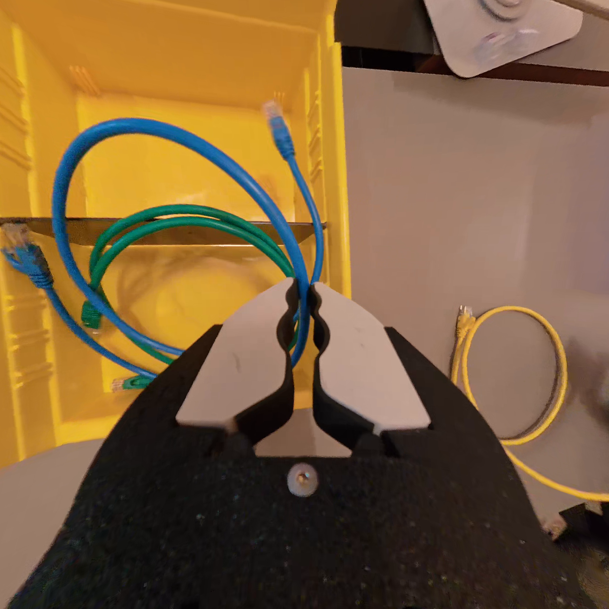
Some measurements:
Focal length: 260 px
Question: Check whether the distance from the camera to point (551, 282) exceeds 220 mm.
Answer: Yes.

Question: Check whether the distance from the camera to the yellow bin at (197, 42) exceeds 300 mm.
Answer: No.

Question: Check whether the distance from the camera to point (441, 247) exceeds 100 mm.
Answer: Yes.

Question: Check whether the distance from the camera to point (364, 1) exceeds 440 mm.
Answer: No.

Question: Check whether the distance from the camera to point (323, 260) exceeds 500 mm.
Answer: No.

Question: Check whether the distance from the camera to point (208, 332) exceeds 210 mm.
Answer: No.

